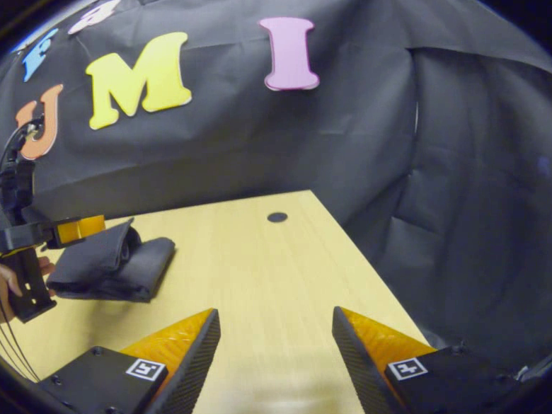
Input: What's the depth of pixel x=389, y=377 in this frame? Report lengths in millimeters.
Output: Around 55 mm.
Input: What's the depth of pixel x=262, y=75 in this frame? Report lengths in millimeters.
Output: Around 548 mm.
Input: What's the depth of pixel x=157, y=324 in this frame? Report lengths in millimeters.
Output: Around 291 mm.
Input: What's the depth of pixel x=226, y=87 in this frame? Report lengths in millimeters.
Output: Around 548 mm.
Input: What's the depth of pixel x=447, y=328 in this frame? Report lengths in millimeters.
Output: Around 684 mm.
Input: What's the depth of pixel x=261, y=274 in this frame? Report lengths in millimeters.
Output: Around 402 mm.
